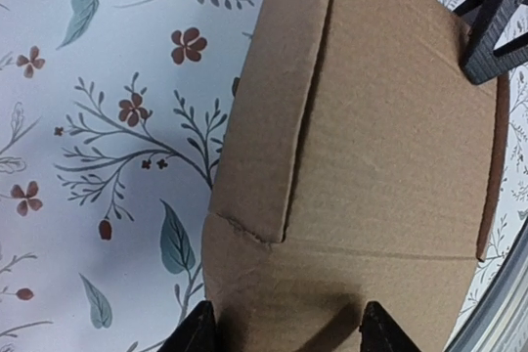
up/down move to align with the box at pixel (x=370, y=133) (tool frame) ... up 5 centimetres
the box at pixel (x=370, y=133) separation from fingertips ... 6 centimetres
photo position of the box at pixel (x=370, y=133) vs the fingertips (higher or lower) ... higher
